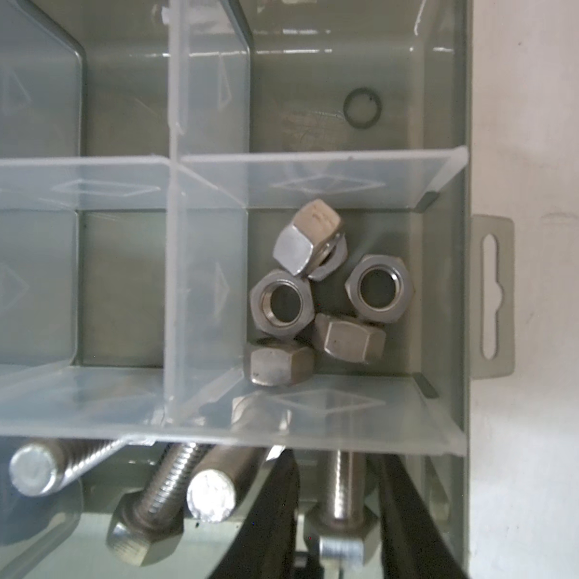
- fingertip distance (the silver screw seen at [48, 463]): 0.076 m
